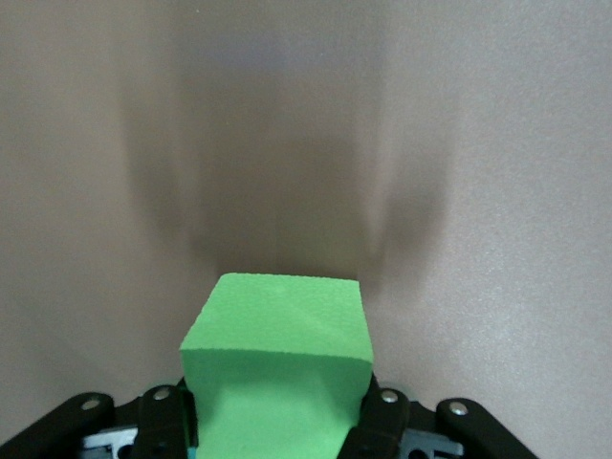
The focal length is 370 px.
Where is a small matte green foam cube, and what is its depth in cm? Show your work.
Location: (277, 346)
Edges: (184, 366), (371, 366)
Span in pixels = 371 - 184 = 187 px
Real span ≈ 5.7 cm
Distance = focal length * real span / span in pixels = 370 * 5.7 / 187 = 11.3 cm
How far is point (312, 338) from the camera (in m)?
0.118
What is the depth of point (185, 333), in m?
0.201
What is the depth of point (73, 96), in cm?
17.9
